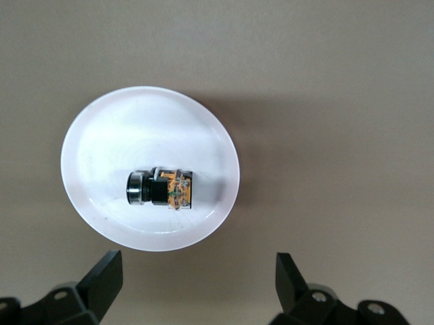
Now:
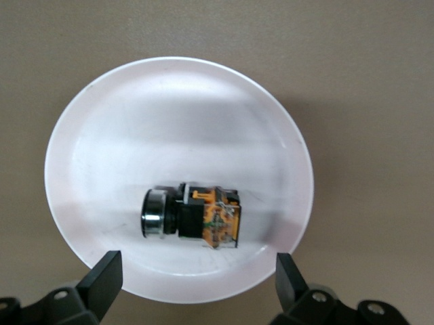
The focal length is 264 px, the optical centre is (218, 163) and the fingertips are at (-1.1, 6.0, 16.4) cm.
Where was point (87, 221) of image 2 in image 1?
[89, 196]
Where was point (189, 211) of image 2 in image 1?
[158, 185]
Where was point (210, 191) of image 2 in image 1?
[173, 172]
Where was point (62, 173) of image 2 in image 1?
[72, 164]
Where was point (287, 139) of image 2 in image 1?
[221, 136]
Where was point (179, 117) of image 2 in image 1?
[149, 123]
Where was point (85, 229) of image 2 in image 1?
[88, 202]
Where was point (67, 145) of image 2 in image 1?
[75, 145]
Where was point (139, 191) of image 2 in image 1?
[125, 173]
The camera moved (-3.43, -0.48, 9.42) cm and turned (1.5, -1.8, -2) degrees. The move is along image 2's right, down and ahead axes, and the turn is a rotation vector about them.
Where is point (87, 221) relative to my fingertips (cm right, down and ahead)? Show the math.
Same point in image 1: (89, 196)
Lens distortion: small
Without the rotation = (89, 196) rotated by (-1.5, 1.8, 2) degrees = (98, 198)
Disparity in y = 198 - 221 = -23 px
Pixels from centre = 198 - 163 = 35 px
Depth = (focal length × move down - pixels from centre × move ahead) / disparity = (264 × (-0.48) - 35 × 9.42) / (-23) = (-126.72 - 329.7) / (-23) = -456.42 / (-23) = 19.8 cm
Right of the camera = (x - centre x) × depth / focal length = (87 - 218) × 19.8 / 264 = -9.8 cm
Down from the camera = (y - centre y) × depth / focal length = (221 - 163) × 19.8 / 264 = 4.4 cm
From the fingertips = (right, down, depth) - fingertips = (-9.8, 4.4, 19.8) - (-1.1, 6.0, 16.4) = (-8.7, -1.6, 3.4) cm
Is that point where the fingertips would close? no
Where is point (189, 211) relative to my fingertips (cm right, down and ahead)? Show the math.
Same point in image 1: (158, 185)
Lens distortion: small
Without the rotation = (158, 185) rotated by (-1.5, 1.8, 2) degrees = (166, 190)
Disparity in x = 166 - 189 = -23 px
Pixels from centre = 166 - 218 = -52 px
Depth = (focal length × move right - pixels from centre × move ahead) / disparity = (264 × (-3.43) - (-52) × 9.42) / (-23) = (-905.52 - (-489.84)) / (-23) = -415.68 / (-23) = 18.1 cm
Right of the camera = (x - centre x) × depth / focal length = (189 - 218) × 18.1 / 264 = -2.0 cm
Down from the camera = (y - centre y) × depth / focal length = (211 - 163) × 18.1 / 264 = 3.3 cm
From the fingertips = (right, down, depth) - fingertips = (-2.0, 3.3, 18.1) - (-1.1, 6.0, 16.4) = (-0.9, -2.7, 1.7) cm
Is that point where the fingertips would close? no
